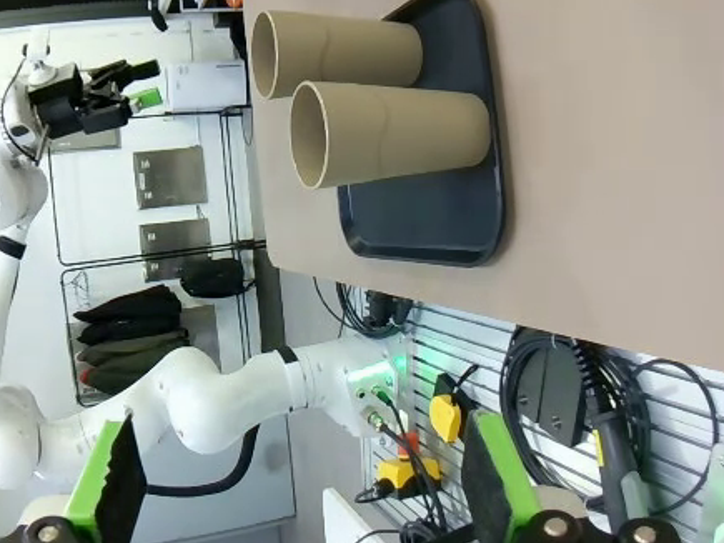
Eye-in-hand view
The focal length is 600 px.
Operator: How wide does the cup at (355,134) measure (millimeters)?
Robot: about 72 millimeters
Operator: What's the depth of the cup at (355,134) in this frame (millimeters)?
Robot: about 436 millimeters
Operator: Compute the real length of the cup at (355,134). In millimeters, please.
Robot: about 171 millimeters
Operator: How distant is the cup at (355,134) from the black tray at (436,217) (millimeters)?
Robot: about 193 millimeters
Operator: What's the range from the camera to the black tray at (436,217) (millimeters)?
Robot: about 593 millimeters
